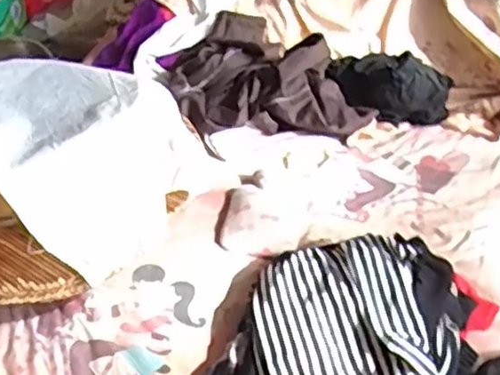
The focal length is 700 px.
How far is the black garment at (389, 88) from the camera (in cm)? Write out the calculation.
Edge pixels: (326, 77), (453, 84)
True size ≈ 26.7 cm
Size in pixels = √((453 − 326)² + (84 − 77)²) = 127 px
Distance = focal length × true size ÷ size in pixels = 700 × 26.7 ÷ 127 = 147.2 cm
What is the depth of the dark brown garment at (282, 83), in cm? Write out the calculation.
Edge pixels: (179, 109), (375, 110)
True size ≈ 41.4 cm
Size in pixels = √((375 − 179)² + (110 − 109)²) = 196 px
Distance = focal length × true size ÷ size in pixels = 700 × 41.4 ÷ 196 = 147.9 cm
